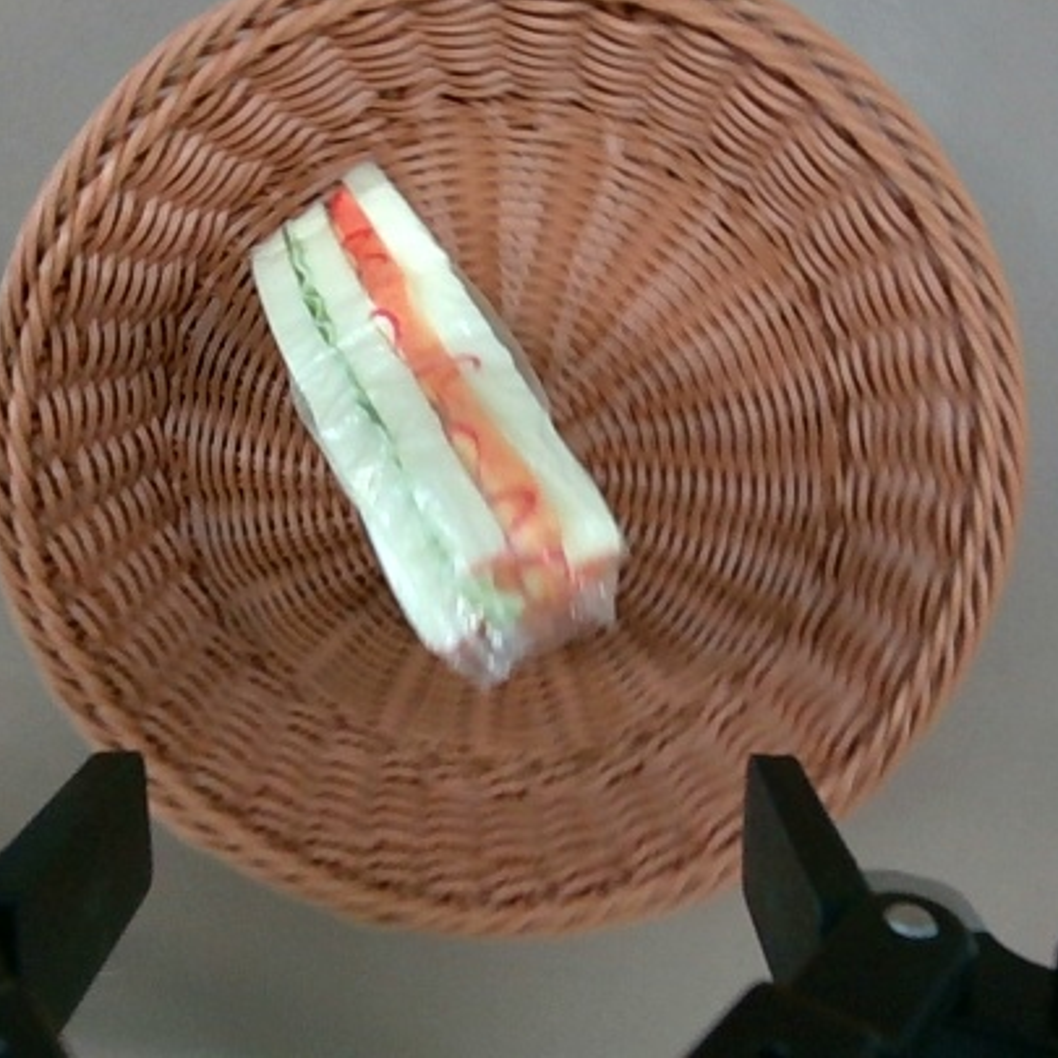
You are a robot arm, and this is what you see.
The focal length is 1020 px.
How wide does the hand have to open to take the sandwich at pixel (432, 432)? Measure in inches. Approx. 2.0 inches
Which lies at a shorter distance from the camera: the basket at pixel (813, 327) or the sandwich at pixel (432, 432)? The sandwich
